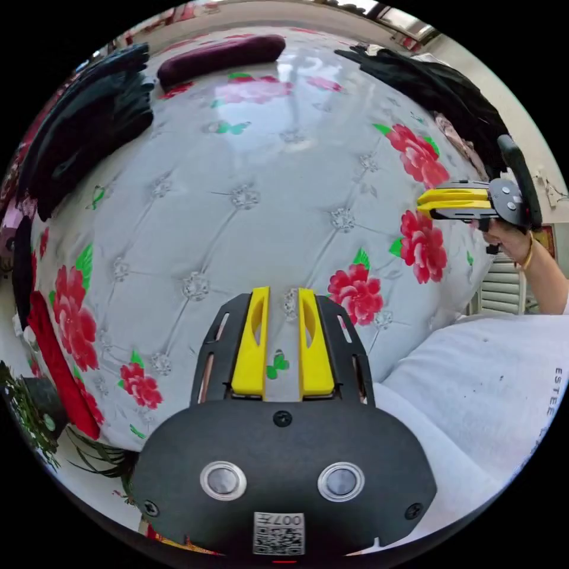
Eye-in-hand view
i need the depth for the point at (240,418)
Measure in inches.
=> About 1.8 in
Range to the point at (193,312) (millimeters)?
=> About 185 mm
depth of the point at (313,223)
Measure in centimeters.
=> About 20.0 cm
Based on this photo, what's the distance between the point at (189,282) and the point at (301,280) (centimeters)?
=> About 13.7 cm
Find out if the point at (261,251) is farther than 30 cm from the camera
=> No
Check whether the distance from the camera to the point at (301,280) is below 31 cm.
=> Yes
